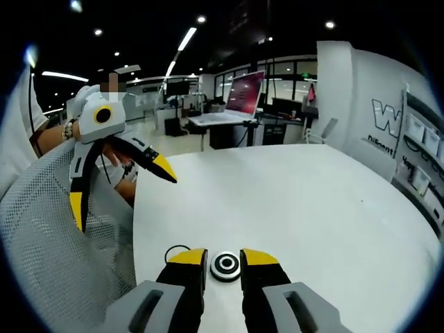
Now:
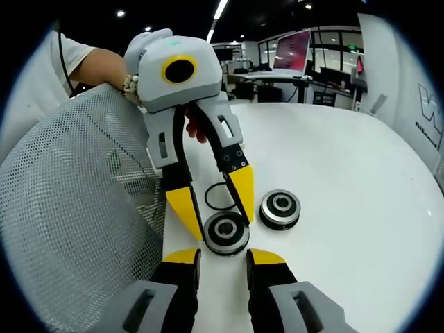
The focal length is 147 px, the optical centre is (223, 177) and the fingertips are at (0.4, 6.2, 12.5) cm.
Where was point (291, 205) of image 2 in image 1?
[234, 264]
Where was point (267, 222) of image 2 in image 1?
[217, 278]
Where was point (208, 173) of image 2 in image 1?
[166, 229]
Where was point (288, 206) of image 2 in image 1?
[232, 264]
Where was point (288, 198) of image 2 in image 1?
[232, 258]
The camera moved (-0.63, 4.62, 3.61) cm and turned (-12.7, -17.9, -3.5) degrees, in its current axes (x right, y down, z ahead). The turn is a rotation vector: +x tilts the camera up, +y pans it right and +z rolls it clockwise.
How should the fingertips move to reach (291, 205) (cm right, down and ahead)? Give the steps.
Match in image 1: (234, 264)
Lens distortion: too large to triangulate
Depth ≈ 13.3 cm
Right of the camera ≈ 6.6 cm
Down from the camera ≈ 2.8 cm
Offset = (right, down, depth) - fingertips = (6.6, 2.8, 13.3) - (0.4, 6.2, 12.5) = (6.2, -3.4, 0.8) cm
If I closed now, would that point be between the fingertips? no
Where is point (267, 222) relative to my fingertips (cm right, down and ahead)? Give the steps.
Match in image 1: (217, 278)
Lens distortion: too large to triangulate
Depth ≈ 13.6 cm
Right of the camera ≈ 4.3 cm
Down from the camera ≈ 4.5 cm
Offset = (right, down, depth) - fingertips = (4.3, 4.5, 13.6) - (0.4, 6.2, 12.5) = (3.9, -1.7, 1.1) cm
If I closed now, would that point be between the fingertips? maybe
